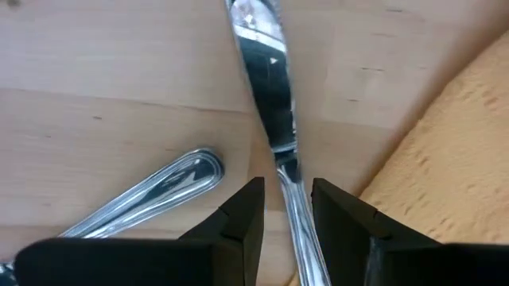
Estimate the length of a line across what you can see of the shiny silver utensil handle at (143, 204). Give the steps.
True size ≈ 1.7 cm
Opposite edges: (133, 186), (150, 217)
Size in the image = √((150 - 133)² + (217 - 186)²) = 35 px
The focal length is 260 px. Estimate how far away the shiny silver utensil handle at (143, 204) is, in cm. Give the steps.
Distance = focal length · true size / size in the image = 260 · 1.7 / 35 = 12.6 cm
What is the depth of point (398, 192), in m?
0.13
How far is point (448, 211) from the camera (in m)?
0.13
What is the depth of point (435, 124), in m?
0.12
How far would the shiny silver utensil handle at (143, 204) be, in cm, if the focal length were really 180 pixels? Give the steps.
Distance = focal length · true size / size in the image = 180 · 1.7 / 35 = 8.7 cm
